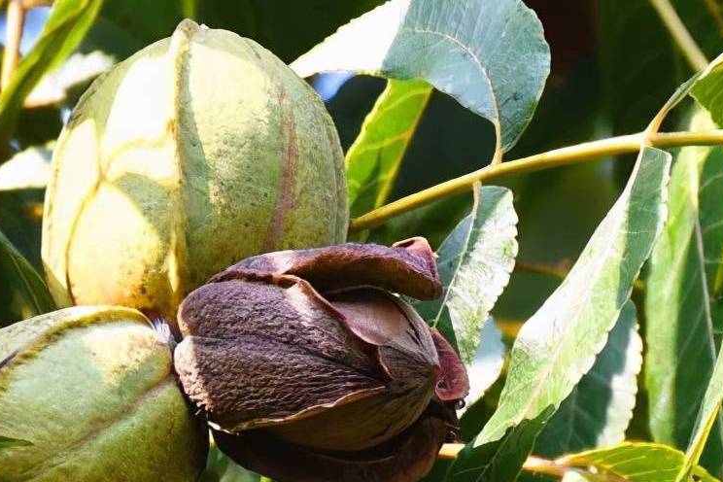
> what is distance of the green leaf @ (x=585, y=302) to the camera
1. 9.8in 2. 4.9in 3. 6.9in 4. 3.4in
1.
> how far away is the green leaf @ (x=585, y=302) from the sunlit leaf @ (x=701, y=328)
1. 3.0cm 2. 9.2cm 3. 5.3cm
3.
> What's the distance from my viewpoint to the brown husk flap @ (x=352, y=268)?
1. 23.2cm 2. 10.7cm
1.
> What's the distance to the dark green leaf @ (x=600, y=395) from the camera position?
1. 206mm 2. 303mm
2.
